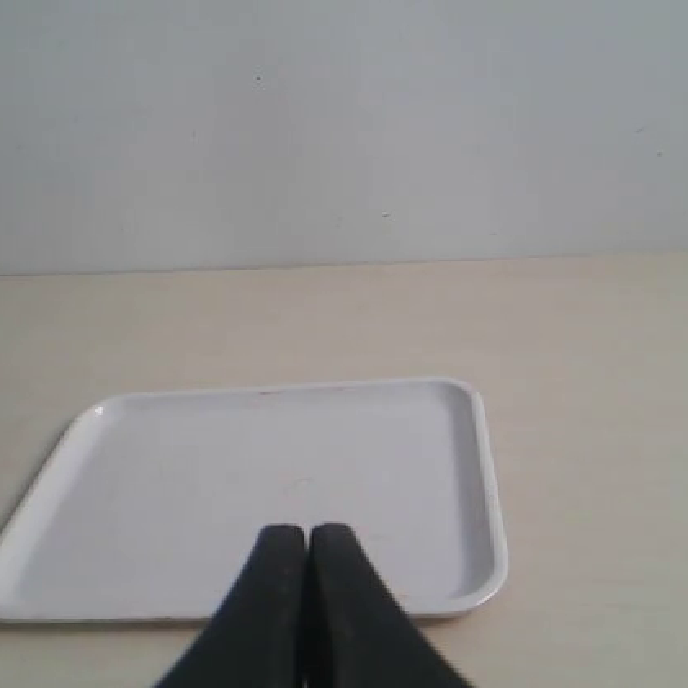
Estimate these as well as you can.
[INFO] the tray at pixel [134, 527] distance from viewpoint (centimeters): 43.7
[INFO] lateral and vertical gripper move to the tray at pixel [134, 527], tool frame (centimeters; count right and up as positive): (-8.8, -16.4)
